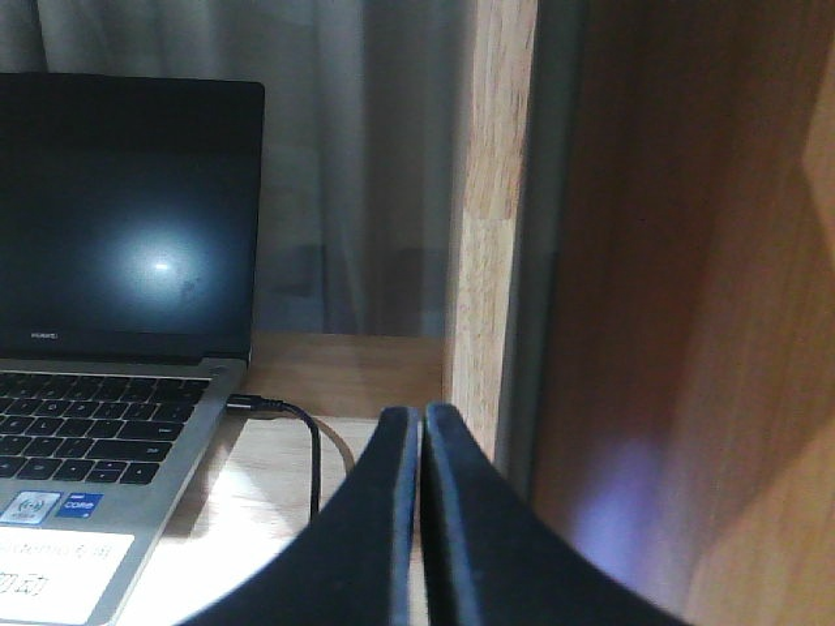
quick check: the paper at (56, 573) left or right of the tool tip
left
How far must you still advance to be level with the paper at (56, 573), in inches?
5.8 in
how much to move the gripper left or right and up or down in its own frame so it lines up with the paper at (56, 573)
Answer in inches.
6.8 in to the left / 6.8 in down
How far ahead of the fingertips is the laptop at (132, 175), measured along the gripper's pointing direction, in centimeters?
39.2 cm
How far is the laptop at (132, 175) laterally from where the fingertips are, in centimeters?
20.9 cm to the left
